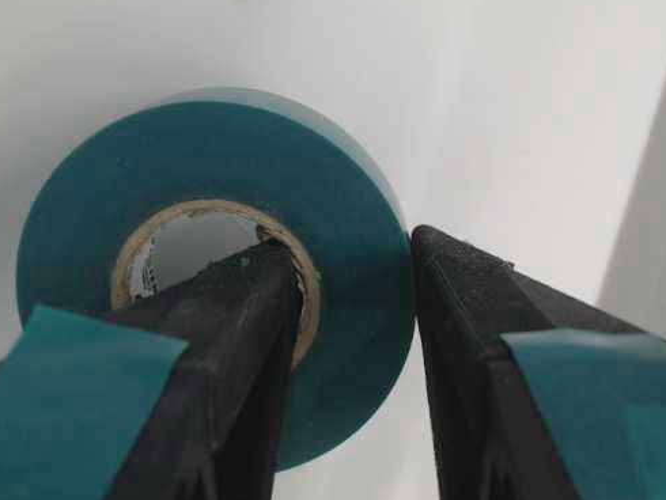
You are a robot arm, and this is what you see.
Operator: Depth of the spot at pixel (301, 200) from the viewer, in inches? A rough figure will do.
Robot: Approximately 6 inches.
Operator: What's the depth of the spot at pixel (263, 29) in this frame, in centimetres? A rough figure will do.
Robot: Approximately 18 centimetres.
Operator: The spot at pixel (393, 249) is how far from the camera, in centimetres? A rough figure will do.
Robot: Approximately 15 centimetres.
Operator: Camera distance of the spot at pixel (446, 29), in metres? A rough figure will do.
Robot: Approximately 0.18 metres.
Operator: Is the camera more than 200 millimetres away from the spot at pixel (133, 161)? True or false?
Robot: False.
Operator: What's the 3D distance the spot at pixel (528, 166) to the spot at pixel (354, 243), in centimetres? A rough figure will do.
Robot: Approximately 5 centimetres.
